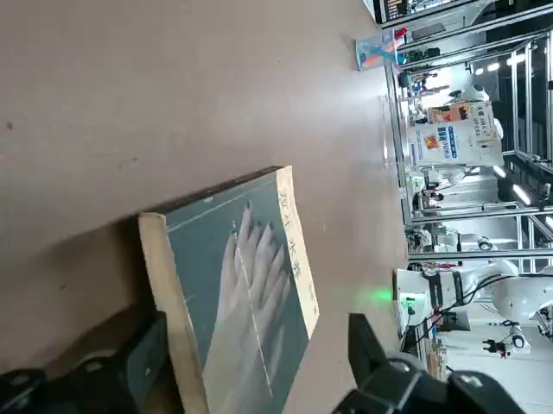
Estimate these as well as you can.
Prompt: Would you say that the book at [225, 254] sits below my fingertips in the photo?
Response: no

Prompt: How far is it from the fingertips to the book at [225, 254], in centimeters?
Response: 4.5

